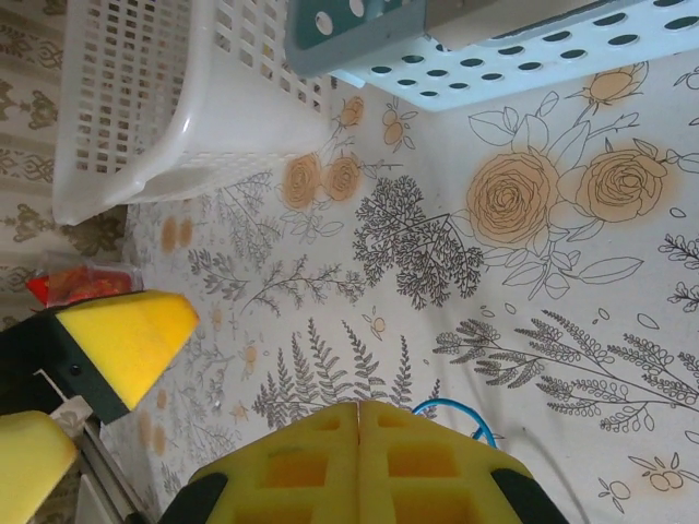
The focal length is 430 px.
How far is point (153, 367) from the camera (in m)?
0.199
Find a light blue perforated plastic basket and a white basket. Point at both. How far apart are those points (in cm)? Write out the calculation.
Light blue perforated plastic basket: at (375, 43), depth ≈ 12.5 cm
White basket: at (182, 100), depth ≈ 16.6 cm
Difference in the image plane ≈ 7.3 cm
Depth difference = 16.6 - 12.5 = 4.1 cm
Straight-line distance = sqrt(difference in the image plane^2 + depth difference^2) = sqrt(7.3^2 + 4.1^2) = 8.4 cm
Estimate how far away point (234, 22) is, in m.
0.184
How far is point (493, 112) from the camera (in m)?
0.188
